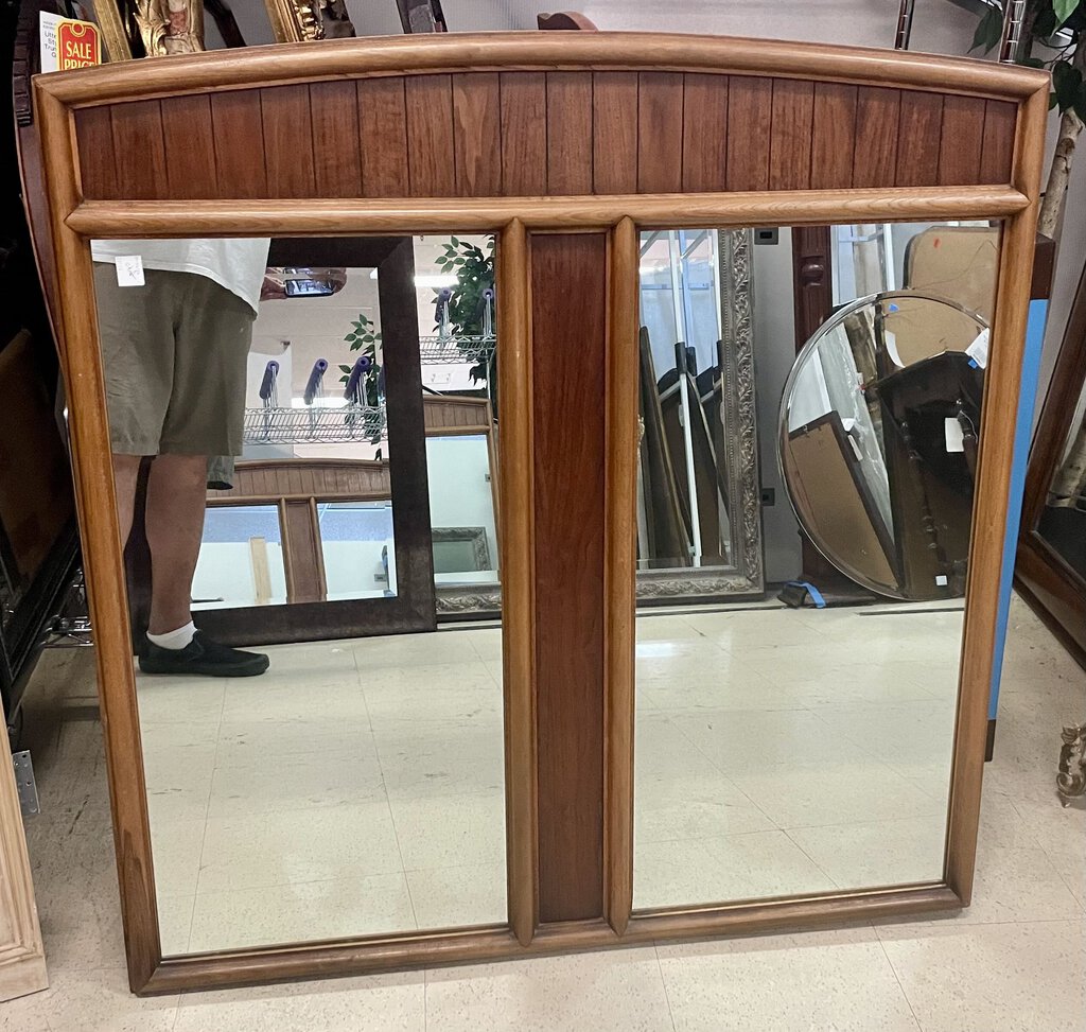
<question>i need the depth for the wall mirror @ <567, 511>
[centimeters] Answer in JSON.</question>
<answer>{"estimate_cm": 166}</answer>
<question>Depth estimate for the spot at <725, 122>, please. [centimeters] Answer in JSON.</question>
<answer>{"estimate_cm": 157}</answer>
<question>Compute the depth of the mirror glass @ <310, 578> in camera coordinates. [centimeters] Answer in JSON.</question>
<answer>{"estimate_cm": 171}</answer>
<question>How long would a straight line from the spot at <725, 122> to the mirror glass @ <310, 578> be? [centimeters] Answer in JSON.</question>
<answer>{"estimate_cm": 71}</answer>
